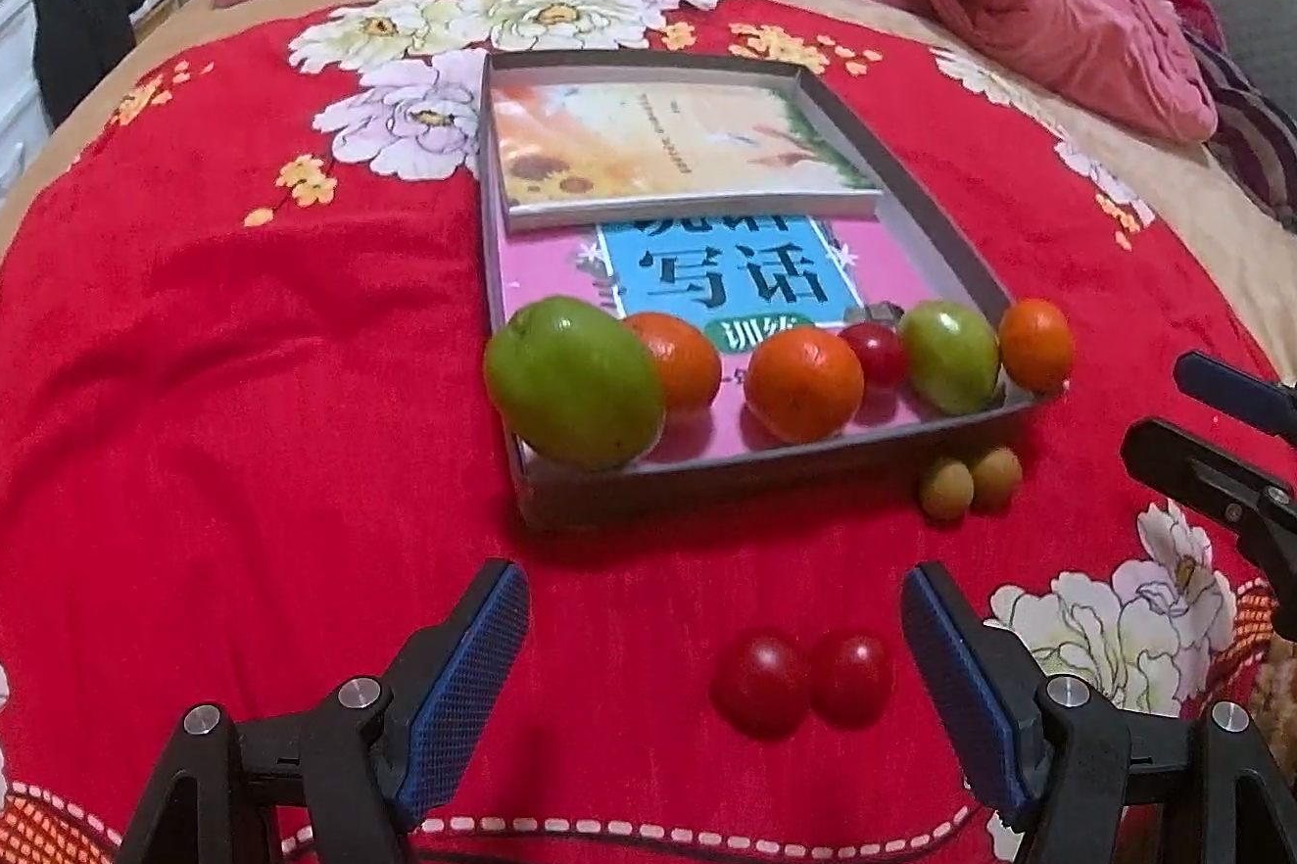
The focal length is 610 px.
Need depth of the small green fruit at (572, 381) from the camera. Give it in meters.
0.146 m
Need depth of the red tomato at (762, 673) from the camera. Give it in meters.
0.161 m
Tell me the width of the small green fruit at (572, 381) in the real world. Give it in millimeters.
51 mm
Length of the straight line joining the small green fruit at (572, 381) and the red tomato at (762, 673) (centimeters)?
9.7 cm
